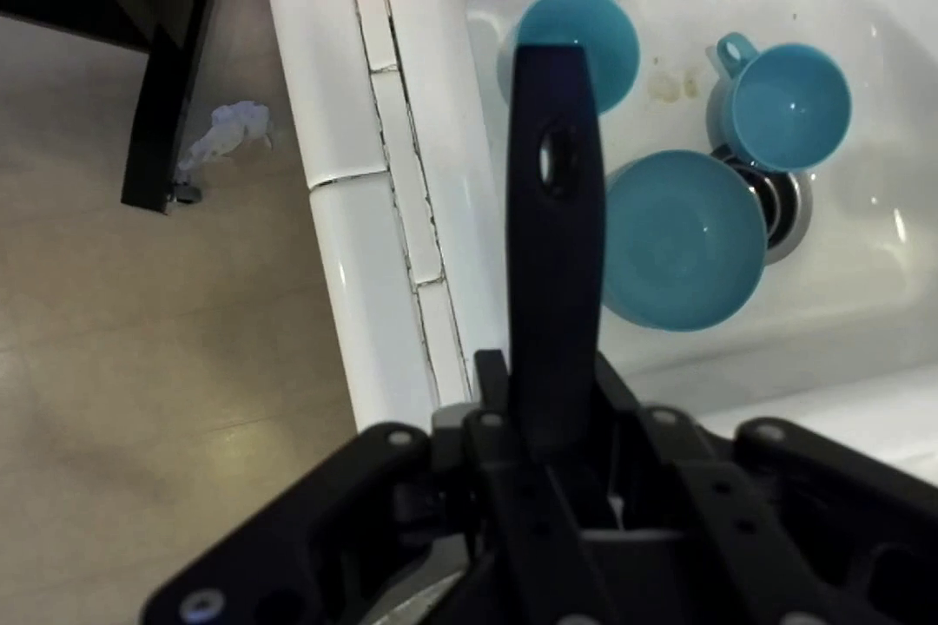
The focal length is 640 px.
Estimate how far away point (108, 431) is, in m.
1.24
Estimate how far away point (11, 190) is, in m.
1.21
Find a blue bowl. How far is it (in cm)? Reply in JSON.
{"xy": [685, 220], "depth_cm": 53.4}
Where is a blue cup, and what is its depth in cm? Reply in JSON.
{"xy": [789, 101], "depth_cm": 53.1}
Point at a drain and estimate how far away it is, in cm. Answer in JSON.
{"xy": [782, 189], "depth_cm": 54.6}
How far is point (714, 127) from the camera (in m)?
0.55
